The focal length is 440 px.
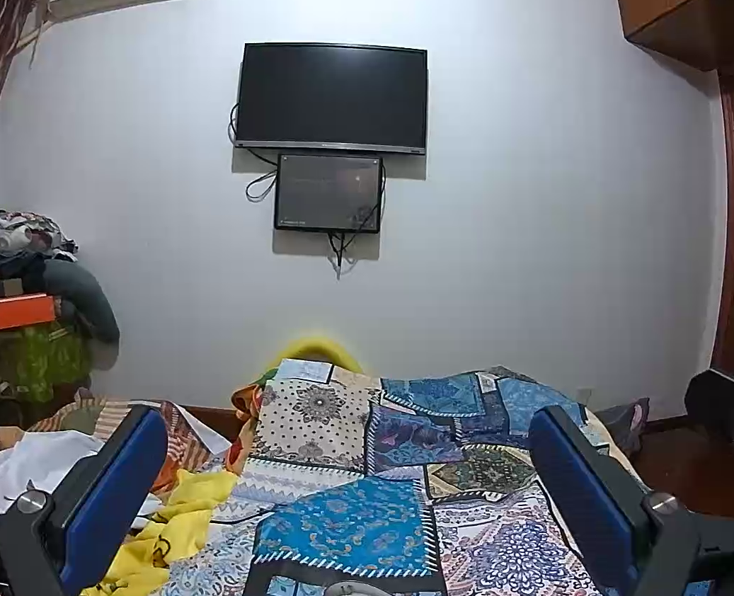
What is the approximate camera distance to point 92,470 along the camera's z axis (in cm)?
8.3

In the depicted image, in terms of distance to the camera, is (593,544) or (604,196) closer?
(593,544)

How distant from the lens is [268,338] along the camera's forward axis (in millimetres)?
1730

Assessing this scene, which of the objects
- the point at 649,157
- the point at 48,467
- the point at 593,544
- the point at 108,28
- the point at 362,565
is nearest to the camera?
the point at 593,544

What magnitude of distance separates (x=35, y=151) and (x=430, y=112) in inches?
71.50

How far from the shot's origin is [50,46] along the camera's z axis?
144.8 centimetres

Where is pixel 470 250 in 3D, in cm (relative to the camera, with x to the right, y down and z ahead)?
(42.0, -19.3, 173.0)

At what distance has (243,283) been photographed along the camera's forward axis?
168.9cm

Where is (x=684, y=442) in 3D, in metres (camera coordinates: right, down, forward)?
(1.738, 0.793, 1.817)

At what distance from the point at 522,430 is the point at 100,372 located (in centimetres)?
174.5

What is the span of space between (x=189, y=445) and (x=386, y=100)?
4.531 ft

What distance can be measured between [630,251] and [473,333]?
0.881 meters

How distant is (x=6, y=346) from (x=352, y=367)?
4.506 ft

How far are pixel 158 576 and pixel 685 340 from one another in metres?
2.468

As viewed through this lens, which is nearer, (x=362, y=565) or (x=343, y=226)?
(x=362, y=565)

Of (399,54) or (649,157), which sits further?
(649,157)

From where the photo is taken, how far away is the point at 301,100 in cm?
153.2

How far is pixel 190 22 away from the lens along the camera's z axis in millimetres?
1503

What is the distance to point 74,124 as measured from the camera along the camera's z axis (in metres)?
1.525

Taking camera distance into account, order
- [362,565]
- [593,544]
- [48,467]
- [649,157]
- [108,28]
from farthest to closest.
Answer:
1. [649,157]
2. [108,28]
3. [48,467]
4. [362,565]
5. [593,544]

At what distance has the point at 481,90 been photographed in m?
1.635

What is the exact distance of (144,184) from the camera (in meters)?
1.596

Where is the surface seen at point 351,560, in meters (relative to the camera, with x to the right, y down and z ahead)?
(-0.016, 0.314, 0.454)
